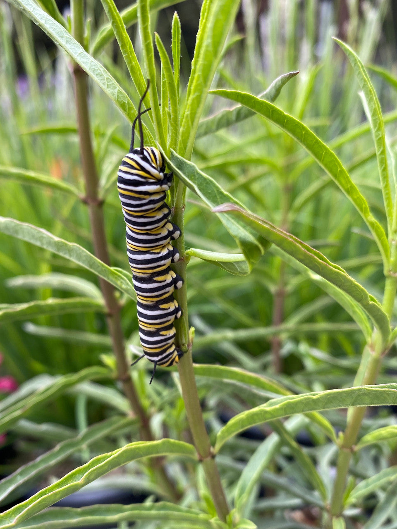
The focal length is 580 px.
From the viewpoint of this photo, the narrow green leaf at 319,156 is 107 mm away.
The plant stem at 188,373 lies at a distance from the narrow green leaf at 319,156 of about 51 mm.
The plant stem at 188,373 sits 120 mm from the camera.
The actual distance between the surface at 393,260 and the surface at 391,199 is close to 13 mm.
